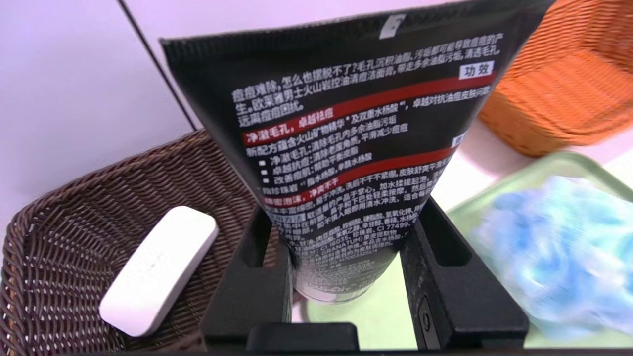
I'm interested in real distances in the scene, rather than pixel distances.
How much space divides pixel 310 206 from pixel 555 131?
0.339 m

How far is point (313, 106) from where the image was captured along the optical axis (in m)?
0.064

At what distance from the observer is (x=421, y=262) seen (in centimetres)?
11.0

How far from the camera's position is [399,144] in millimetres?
78

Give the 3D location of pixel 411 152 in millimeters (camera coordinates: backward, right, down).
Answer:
(-81, 24, -7)

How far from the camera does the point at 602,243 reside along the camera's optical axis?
0.224 meters

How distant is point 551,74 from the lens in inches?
18.63

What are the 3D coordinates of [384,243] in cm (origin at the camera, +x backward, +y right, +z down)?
(-12.0, 2.6, 2.4)

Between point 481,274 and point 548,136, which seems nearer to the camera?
point 481,274

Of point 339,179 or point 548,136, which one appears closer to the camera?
point 339,179

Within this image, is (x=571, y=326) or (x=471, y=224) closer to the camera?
(x=571, y=326)

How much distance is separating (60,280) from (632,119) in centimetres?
57.5

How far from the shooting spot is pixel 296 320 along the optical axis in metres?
0.317

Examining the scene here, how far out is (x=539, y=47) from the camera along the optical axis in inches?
17.94

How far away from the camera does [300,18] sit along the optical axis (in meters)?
0.290

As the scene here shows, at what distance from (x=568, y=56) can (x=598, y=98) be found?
9.4 centimetres

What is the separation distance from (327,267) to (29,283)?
11.02 inches

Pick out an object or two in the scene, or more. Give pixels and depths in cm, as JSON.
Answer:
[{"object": "white bar", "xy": [158, 269], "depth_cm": 30.4}, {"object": "black tube", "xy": [346, 149], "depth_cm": 7.6}]
